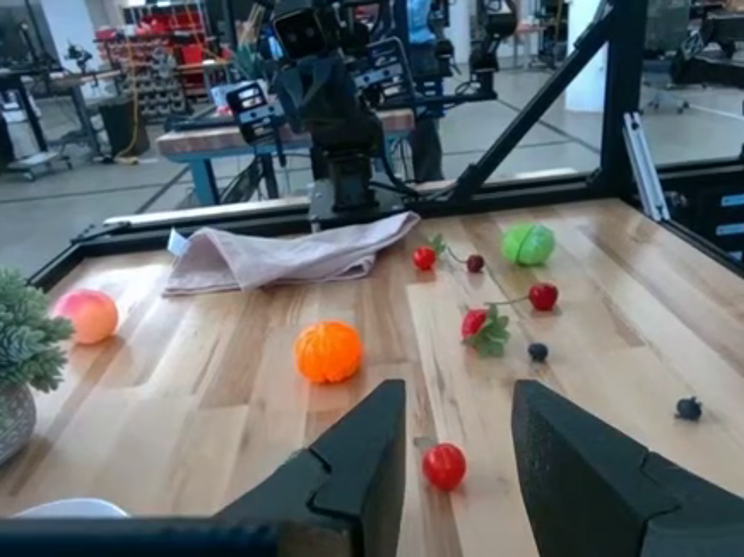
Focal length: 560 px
Q: I'd like the distance from the camera to the red toy strawberry seen at column 484, row 330. Answer in centimetres.
A: Roughly 43.8 centimeters from the viewpoint.
Q: right of the claw: the red toy strawberry seen at column 484, row 330? (Y/N)
A: Y
